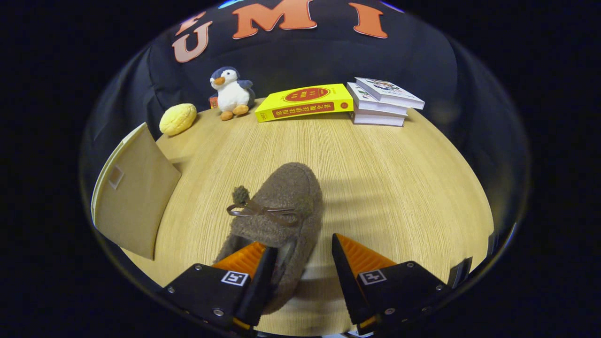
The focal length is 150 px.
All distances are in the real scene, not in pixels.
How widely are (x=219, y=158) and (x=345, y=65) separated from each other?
2.036 feet

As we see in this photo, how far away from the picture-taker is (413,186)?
220 mm

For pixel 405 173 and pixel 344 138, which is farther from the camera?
pixel 344 138

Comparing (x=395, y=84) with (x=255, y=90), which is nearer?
(x=395, y=84)

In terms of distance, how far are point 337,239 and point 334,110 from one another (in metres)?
0.342

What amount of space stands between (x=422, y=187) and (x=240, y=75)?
82.0cm

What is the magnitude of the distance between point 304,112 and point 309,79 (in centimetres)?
34.0

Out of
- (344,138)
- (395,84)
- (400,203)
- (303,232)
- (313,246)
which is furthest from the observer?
(395,84)

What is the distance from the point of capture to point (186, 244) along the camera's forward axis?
0.173 m

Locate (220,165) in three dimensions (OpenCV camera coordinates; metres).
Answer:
(-0.184, -0.025, 0.298)

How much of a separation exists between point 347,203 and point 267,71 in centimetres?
68.9

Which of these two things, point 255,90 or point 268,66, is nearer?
point 268,66

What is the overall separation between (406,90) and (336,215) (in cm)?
73.9

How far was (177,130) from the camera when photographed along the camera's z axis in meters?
0.419

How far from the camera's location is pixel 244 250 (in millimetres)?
110

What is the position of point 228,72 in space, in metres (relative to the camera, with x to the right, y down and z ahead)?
(-0.250, -0.385, 0.346)

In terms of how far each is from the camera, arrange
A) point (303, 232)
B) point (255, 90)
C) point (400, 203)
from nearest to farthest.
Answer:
point (303, 232) < point (400, 203) < point (255, 90)

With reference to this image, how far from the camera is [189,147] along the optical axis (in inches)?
14.40

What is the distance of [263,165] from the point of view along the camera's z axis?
28.6 cm

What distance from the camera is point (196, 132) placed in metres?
0.430

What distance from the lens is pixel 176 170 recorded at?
26.5 centimetres

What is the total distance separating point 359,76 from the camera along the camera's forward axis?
49.9 cm

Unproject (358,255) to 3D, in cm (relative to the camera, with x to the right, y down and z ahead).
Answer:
(4.1, 7.2, 10.0)
